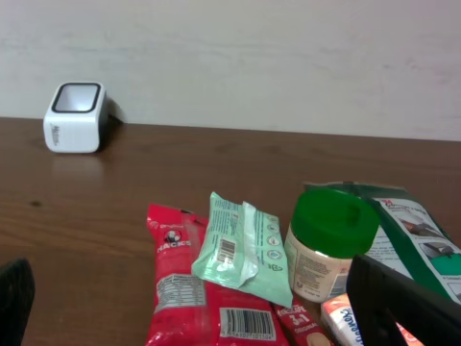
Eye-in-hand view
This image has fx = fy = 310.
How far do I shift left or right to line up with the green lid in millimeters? 118 mm to the right.
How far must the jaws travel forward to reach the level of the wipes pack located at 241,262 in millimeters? Around 127 mm.
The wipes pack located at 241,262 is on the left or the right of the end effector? Right.
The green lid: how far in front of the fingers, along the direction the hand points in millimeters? Around 138 mm.
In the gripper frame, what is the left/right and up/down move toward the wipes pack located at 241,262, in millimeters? 44 mm to the right / 100 mm down.
